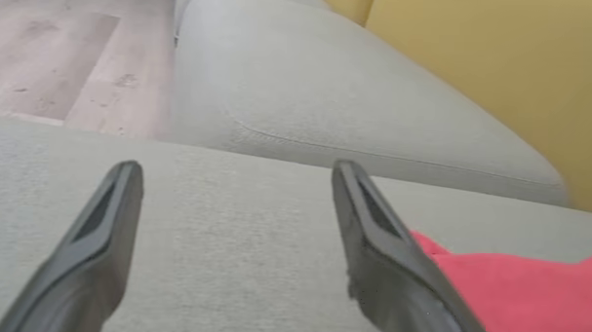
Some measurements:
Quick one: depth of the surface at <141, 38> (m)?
1.940m
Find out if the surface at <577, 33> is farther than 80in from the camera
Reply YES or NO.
NO
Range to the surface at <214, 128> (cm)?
61.9cm
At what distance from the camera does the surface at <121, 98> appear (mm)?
1341mm
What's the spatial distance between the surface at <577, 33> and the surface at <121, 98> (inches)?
43.5in
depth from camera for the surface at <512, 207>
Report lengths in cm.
49.0cm
